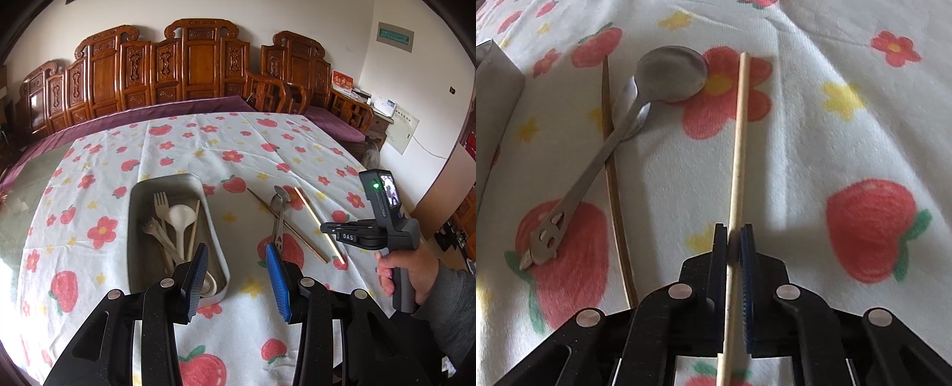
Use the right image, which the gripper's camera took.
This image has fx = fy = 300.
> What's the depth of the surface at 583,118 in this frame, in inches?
7.1
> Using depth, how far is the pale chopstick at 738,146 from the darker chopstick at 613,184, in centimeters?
7.0
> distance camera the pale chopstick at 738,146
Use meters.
0.146
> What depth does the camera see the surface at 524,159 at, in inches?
7.2
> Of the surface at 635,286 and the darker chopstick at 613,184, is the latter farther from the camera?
yes
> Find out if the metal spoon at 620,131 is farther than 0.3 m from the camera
no
